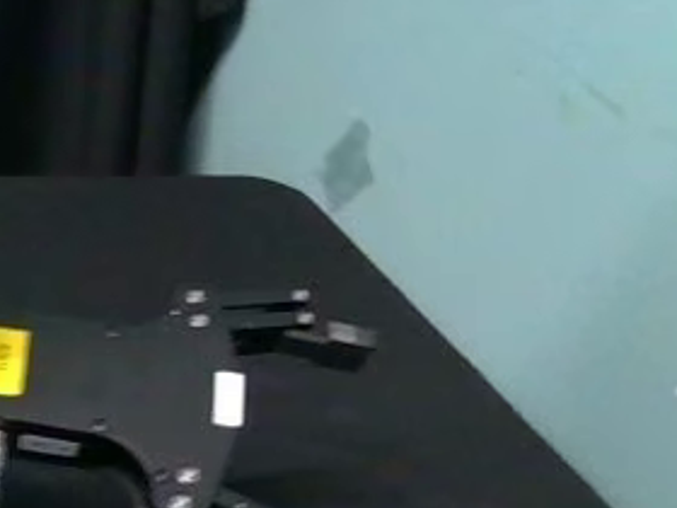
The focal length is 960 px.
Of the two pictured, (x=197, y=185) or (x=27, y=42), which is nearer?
(x=197, y=185)

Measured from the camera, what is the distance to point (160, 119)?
93.5 centimetres

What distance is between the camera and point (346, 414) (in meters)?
0.555

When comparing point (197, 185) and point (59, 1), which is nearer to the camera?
point (197, 185)

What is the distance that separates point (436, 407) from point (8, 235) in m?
0.309

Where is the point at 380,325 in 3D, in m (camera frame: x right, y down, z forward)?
(0.027, 0.049, 0.654)

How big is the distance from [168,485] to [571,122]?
37.3 centimetres

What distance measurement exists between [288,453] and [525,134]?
0.244m

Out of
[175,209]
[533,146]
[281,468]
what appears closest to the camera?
[281,468]

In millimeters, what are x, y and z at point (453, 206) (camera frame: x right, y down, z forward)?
(75, -30, 665)

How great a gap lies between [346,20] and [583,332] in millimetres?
333

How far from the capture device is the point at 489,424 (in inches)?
22.99

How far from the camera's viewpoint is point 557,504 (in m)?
0.532

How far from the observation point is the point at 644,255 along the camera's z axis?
0.530 m

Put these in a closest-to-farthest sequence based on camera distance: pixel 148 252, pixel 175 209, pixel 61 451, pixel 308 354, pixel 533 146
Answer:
pixel 61 451 < pixel 308 354 < pixel 533 146 < pixel 148 252 < pixel 175 209

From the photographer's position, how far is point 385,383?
23.41 inches

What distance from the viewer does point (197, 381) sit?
307 mm

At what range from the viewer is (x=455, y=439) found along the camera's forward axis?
562mm

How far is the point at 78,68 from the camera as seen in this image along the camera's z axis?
909 mm

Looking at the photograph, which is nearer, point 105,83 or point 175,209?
point 175,209

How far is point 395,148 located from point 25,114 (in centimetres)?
41.1

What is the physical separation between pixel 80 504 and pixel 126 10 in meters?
0.567

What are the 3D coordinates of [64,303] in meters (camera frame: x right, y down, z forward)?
(-0.172, 0.030, 0.582)
